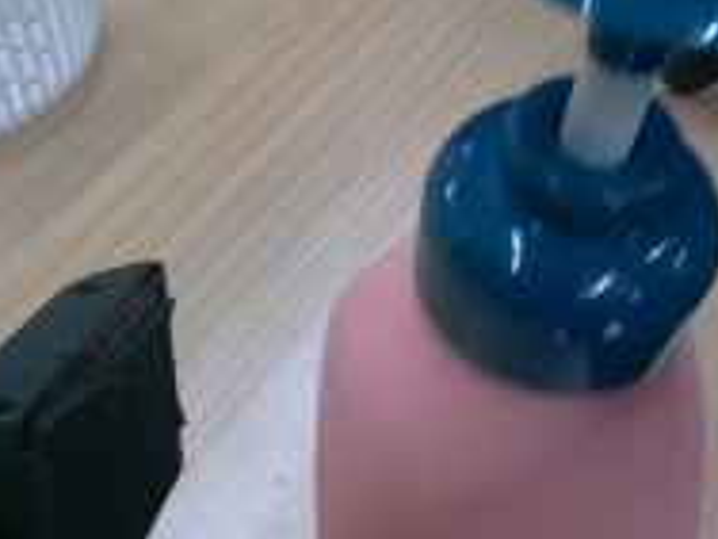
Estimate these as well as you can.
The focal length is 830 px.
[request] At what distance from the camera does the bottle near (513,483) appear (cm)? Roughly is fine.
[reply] 12 cm.
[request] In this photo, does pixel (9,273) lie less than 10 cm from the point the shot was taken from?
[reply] Nope.
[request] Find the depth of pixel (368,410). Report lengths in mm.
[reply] 126 mm.
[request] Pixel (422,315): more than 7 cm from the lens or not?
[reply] Yep.
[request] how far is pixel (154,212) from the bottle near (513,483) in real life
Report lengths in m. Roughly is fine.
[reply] 0.18 m.
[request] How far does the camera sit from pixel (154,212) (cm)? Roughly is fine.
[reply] 27 cm.
